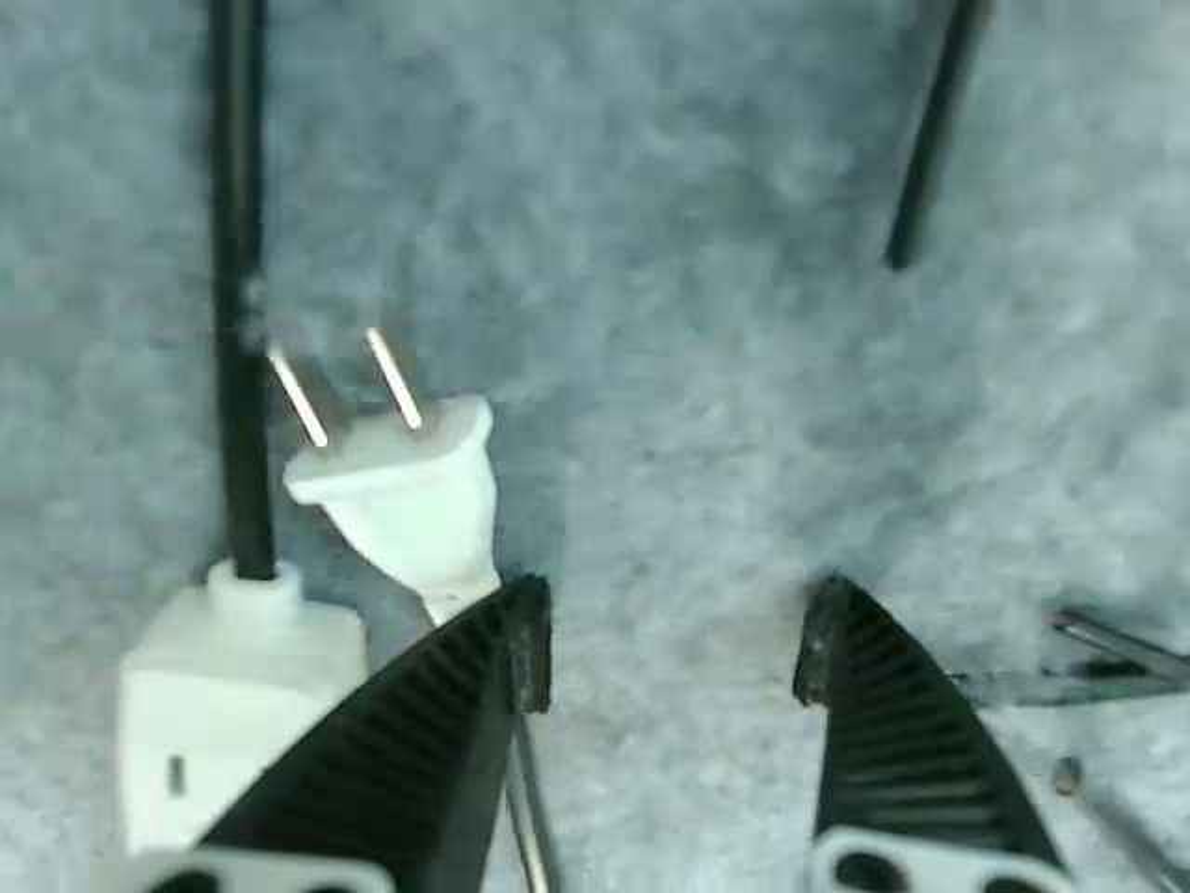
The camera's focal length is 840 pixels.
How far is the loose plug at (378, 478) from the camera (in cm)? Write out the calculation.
Real span ≈ 2.5 cm
Endpoints: (289, 489), (489, 465)
Apparent span = √((489 - 289)² + (489 - 465)²) = 201 px
Depth = focal length · real span / apparent span = 840 · 2.5 / 201 = 10.4 cm
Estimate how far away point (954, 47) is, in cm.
8.3
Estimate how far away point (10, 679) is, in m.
0.127
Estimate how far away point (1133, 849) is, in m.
0.138
